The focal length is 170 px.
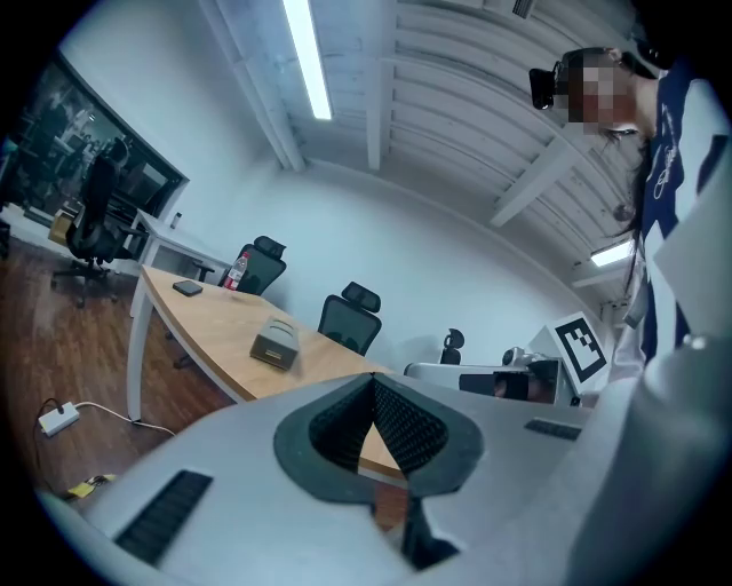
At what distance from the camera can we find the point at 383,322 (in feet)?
6.101

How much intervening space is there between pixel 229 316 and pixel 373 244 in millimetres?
1670

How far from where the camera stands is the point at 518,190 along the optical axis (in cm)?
132.4

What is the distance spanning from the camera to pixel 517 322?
182.8cm

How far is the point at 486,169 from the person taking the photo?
1518mm

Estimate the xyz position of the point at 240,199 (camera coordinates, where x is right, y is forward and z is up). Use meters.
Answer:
(-1.889, 2.034, 1.347)

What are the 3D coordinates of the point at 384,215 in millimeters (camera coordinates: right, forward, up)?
(191, 2006, 919)

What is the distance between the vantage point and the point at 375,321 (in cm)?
148.5

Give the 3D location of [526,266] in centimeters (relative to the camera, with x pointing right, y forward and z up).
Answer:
(219.5, 191.5, 34.9)

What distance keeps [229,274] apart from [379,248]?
5.025ft

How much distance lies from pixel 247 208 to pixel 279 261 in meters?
1.337

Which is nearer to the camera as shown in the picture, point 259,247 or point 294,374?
point 294,374

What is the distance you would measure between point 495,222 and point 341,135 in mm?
2354

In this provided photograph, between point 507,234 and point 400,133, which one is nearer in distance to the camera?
point 400,133

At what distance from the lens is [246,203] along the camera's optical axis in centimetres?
203.5

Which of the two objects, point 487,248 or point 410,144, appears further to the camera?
point 487,248

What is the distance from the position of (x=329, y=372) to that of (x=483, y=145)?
2.341 metres

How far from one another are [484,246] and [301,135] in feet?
10.373

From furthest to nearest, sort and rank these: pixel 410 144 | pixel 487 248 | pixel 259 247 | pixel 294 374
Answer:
pixel 487 248 > pixel 410 144 > pixel 259 247 > pixel 294 374

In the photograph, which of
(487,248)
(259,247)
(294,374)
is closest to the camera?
(294,374)

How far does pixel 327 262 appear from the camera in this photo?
76.66 inches

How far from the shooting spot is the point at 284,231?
2.001 m

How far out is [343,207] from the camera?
6.675ft
